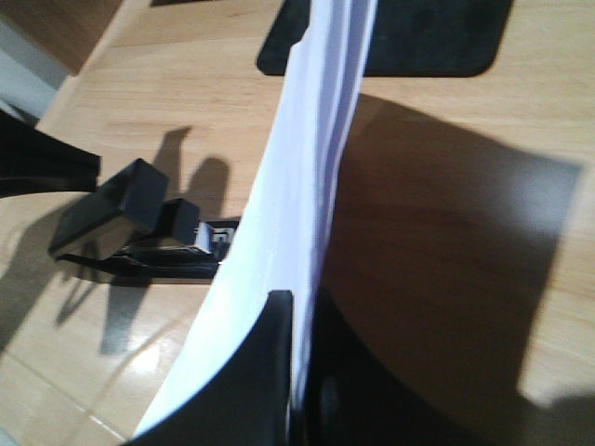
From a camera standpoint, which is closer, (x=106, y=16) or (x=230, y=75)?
(x=230, y=75)

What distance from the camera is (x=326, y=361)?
8.4 cm

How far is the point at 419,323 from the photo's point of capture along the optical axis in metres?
0.22

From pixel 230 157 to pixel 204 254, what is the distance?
0.09 metres

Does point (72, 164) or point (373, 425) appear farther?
point (72, 164)

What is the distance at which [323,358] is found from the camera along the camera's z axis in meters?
0.09

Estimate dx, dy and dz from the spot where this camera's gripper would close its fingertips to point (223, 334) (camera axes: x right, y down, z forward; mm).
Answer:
(-37, 33, 112)

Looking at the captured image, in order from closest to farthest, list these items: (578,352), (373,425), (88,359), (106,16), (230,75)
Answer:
(373,425) < (578,352) < (88,359) < (230,75) < (106,16)

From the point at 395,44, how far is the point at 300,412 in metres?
0.27

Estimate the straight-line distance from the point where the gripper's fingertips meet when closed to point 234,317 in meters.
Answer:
0.12

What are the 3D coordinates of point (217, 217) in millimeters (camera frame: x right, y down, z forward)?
(-53, 6, 305)

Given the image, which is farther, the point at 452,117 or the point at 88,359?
the point at 88,359

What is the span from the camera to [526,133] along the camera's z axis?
243 mm

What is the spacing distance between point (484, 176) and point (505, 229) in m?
0.03

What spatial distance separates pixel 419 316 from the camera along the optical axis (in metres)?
0.22

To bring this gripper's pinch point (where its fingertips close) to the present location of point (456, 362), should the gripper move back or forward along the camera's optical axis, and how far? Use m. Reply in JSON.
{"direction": "forward", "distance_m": 0.086}

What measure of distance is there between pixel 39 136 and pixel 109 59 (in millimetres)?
316

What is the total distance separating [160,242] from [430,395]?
15.5 centimetres

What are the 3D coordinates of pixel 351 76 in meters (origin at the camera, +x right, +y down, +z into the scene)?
(0.015, -0.036, 0.125)

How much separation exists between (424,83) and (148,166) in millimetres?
175

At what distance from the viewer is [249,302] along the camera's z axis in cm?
22.1

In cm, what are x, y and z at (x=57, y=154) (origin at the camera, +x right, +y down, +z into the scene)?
(-11.5, -2.6, 22.2)

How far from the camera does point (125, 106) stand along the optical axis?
0.44m

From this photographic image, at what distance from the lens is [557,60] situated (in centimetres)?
25.6

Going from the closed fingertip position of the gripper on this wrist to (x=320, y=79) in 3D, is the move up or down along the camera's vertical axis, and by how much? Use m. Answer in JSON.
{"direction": "up", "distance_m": 0.065}

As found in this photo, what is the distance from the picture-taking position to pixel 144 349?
287mm

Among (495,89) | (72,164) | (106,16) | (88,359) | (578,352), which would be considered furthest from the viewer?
(106,16)
